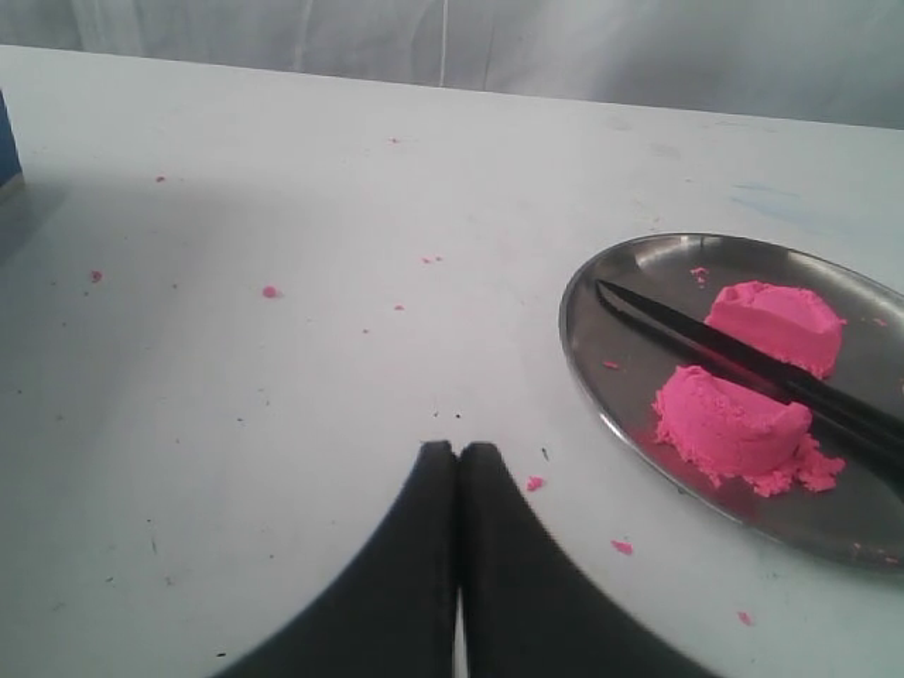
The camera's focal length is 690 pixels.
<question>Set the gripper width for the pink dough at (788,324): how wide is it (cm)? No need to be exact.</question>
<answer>About 4 cm, judging by the image.</answer>
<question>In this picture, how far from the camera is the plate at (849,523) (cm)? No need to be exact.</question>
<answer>Somewhere near 33 cm.</answer>
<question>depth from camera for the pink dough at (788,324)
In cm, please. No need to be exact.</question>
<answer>It's about 39 cm away.</answer>
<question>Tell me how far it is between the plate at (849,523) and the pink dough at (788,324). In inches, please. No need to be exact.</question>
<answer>About 4 in apart.</answer>
